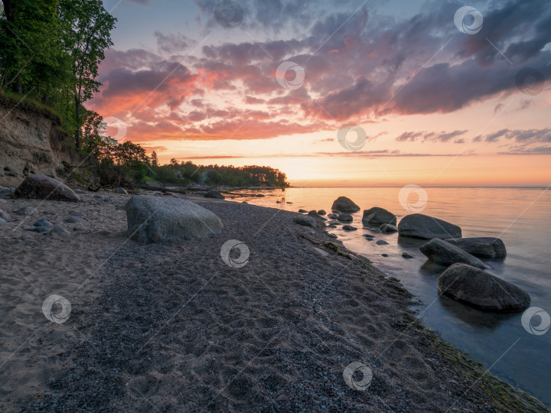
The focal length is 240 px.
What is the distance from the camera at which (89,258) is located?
21.1 feet

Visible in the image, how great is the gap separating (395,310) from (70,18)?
3181 centimetres

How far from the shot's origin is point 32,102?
665 inches

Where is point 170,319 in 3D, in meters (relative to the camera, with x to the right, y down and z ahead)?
(-1.78, 1.92, 4.17)

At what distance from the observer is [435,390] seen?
9.99ft

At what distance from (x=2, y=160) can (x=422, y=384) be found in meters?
22.0

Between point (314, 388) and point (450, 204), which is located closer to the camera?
point (314, 388)

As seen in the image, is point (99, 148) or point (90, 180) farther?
point (99, 148)

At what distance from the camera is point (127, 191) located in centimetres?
2559

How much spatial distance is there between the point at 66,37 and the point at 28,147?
29.7ft

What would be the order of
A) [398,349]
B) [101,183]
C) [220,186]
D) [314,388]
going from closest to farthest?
1. [314,388]
2. [398,349]
3. [101,183]
4. [220,186]

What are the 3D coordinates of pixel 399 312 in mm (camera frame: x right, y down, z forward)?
(2602, 2214, 5058)

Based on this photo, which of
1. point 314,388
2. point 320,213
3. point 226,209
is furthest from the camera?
point 320,213

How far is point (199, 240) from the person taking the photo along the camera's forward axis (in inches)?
348

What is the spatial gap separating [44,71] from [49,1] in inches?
174

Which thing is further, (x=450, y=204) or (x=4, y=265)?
(x=450, y=204)

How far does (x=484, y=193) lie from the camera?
58347 mm

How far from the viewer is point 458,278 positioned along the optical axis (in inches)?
242

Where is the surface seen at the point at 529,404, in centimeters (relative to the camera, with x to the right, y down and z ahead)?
(338, 263, 319)

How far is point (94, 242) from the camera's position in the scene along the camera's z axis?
7.61 m

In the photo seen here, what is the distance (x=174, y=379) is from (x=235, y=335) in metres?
1.03

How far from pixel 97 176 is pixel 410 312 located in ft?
105

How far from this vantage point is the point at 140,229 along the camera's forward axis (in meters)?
8.17
